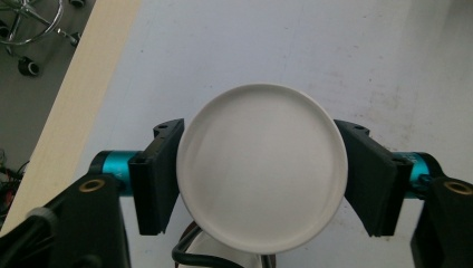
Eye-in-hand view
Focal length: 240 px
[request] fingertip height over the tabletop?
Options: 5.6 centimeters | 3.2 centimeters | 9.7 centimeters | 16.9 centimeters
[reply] 16.9 centimeters
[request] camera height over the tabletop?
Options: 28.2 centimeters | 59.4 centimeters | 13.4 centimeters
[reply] 28.2 centimeters
